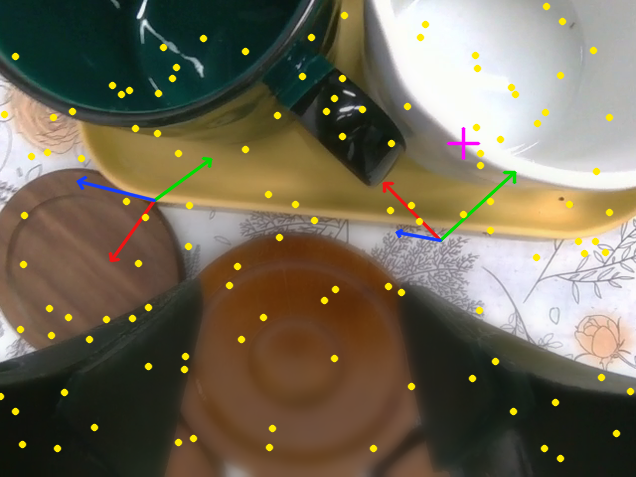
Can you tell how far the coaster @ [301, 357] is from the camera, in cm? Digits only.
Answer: 18.0
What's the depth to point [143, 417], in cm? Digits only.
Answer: 9.6
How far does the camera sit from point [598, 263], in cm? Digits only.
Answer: 17.1
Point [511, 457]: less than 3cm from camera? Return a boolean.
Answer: False
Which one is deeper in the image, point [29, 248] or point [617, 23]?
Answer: point [29, 248]
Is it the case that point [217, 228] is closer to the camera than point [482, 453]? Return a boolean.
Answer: False
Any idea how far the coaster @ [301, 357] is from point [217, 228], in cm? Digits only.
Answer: 6.6
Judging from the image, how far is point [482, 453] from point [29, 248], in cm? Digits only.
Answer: 19.2
